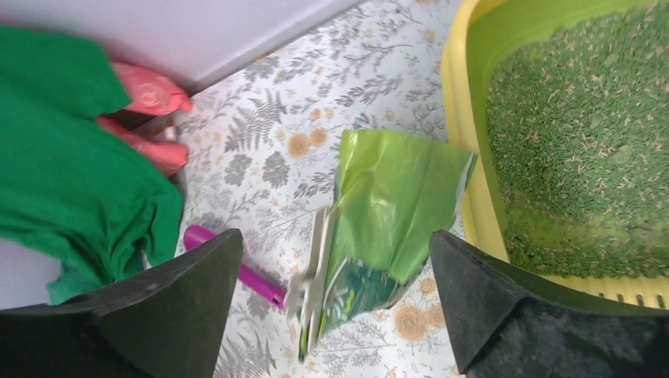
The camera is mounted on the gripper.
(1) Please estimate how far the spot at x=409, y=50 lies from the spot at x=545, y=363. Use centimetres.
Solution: About 46.8 centimetres.
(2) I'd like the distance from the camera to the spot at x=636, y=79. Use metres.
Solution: Estimated at 0.335 metres.
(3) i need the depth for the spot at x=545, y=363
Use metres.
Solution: 0.066 metres from the camera.
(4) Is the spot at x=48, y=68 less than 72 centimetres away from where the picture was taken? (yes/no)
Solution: yes
